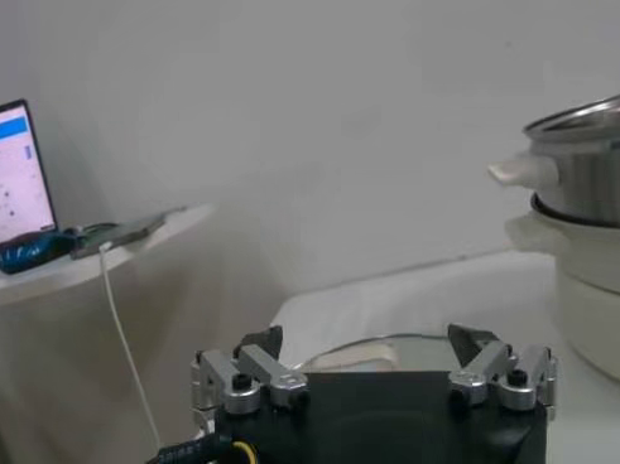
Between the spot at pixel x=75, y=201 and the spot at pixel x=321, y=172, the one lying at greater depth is the spot at pixel x=75, y=201.
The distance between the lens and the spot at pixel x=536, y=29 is 586 mm.
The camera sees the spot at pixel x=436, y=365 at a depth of 424 mm.
